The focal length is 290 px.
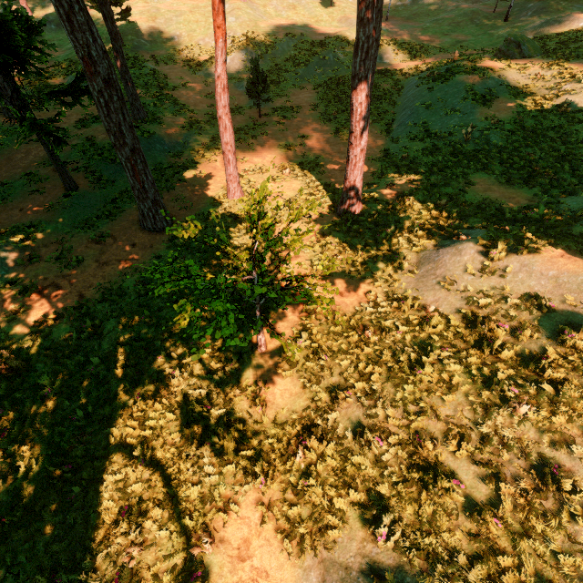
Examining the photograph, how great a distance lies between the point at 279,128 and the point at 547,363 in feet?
66.2

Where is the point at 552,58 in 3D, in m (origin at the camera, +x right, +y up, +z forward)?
(17.91, 15.97, 20.00)

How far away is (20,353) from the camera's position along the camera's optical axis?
9.13 metres

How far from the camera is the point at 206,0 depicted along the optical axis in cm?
3594

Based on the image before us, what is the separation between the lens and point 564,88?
53.8 ft

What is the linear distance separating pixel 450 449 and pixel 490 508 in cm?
106

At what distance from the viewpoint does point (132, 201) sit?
14.4 m

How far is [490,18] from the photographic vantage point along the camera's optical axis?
31.1m

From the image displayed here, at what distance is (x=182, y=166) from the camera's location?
16.7 m

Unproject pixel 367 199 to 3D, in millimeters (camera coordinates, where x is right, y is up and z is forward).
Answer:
(3555, 4279, 13625)

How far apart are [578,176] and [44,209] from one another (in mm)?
23848

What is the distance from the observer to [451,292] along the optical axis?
358 inches

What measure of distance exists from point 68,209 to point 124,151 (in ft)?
16.6

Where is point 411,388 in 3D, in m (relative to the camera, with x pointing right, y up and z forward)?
(2.85, -2.31, 6.93)

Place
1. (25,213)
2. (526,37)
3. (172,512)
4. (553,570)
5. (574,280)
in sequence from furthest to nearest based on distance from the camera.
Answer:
(526,37), (25,213), (574,280), (172,512), (553,570)

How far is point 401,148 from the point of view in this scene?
1705cm

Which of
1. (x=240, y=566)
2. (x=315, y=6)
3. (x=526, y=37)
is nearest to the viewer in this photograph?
(x=240, y=566)

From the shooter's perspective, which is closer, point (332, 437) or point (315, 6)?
point (332, 437)

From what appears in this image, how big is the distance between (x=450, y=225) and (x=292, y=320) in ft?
24.2

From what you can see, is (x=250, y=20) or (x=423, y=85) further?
(x=250, y=20)

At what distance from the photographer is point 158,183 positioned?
15414mm

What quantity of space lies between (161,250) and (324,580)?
11.7 m

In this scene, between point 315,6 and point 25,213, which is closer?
point 25,213
